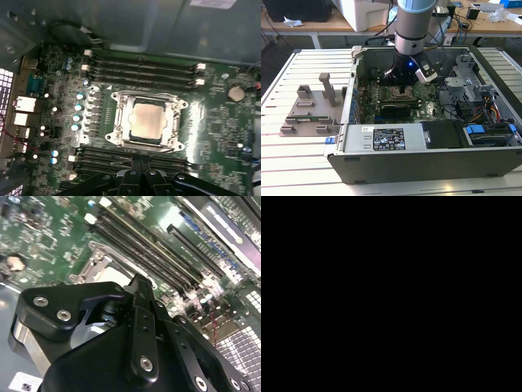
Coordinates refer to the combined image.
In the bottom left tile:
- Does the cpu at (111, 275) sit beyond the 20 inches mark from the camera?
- no
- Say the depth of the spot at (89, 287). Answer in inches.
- 3.9 inches
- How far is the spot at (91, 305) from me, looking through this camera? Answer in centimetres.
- 9.5 centimetres
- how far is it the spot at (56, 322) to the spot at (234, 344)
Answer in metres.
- 0.225 metres
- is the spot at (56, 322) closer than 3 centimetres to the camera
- no
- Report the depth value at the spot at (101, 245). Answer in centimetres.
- 19.0 centimetres
